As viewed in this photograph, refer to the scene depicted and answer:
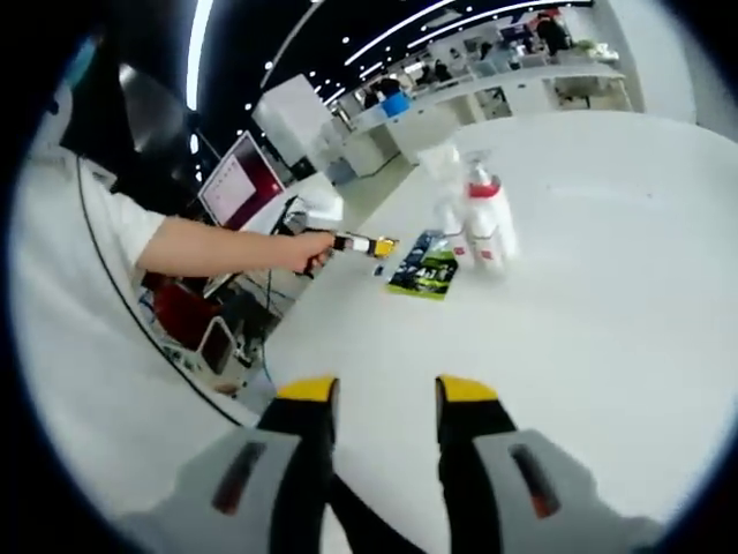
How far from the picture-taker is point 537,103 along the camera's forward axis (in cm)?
142.2

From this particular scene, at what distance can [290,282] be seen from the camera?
6.612 ft

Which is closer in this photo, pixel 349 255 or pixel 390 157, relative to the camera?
pixel 349 255

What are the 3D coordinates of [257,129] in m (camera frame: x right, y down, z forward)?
(-2.740, -3.066, 4.064)

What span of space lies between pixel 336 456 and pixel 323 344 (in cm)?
23.2

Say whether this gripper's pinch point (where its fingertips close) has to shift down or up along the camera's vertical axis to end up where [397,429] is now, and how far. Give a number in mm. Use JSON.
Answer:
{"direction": "down", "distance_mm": 154}

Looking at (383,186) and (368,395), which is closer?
(368,395)

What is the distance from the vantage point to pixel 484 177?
0.869ft

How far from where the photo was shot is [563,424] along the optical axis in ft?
0.54

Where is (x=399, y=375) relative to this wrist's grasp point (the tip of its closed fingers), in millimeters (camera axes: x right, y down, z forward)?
(12, 97, 201)

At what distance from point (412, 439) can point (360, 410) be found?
0.10 m

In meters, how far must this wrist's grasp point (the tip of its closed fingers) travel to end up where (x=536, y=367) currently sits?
0.21

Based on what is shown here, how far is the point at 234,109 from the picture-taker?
10.944ft

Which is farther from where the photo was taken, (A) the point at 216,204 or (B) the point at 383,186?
(B) the point at 383,186

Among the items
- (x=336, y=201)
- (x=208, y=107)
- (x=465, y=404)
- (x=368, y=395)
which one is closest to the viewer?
(x=465, y=404)

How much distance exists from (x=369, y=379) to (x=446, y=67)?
5.77 m

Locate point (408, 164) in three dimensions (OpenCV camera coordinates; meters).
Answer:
(0.386, -1.652, 3.480)

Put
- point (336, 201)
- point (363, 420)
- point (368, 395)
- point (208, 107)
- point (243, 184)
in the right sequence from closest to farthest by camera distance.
point (363, 420), point (368, 395), point (336, 201), point (243, 184), point (208, 107)

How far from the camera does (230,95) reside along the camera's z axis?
281.4cm

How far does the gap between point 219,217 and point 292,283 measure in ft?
4.42

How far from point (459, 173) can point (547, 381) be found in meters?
0.28

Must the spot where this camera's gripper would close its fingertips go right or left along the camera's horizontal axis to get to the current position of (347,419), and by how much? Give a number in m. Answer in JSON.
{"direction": "left", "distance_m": 0.067}

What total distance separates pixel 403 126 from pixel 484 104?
230.2 centimetres

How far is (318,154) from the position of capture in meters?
4.30

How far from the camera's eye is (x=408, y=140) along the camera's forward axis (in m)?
2.96

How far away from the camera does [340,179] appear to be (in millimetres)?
4562

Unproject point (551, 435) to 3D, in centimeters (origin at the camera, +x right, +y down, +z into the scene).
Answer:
(18.0, 17.7, 16.5)
